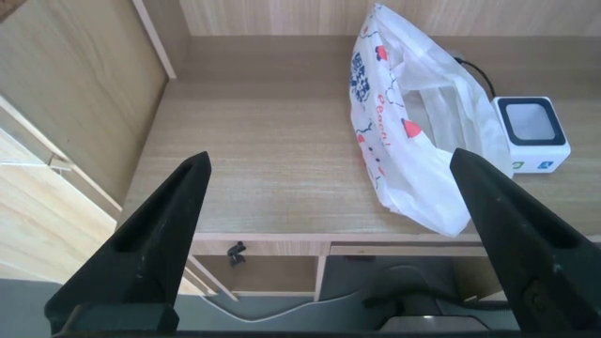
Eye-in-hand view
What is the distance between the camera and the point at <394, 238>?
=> 17.2 inches
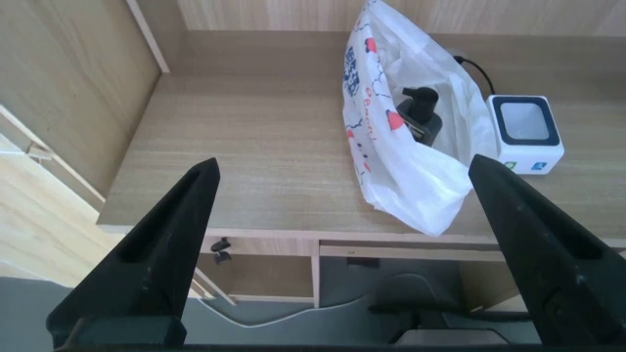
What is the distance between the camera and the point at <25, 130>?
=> 14.9 inches
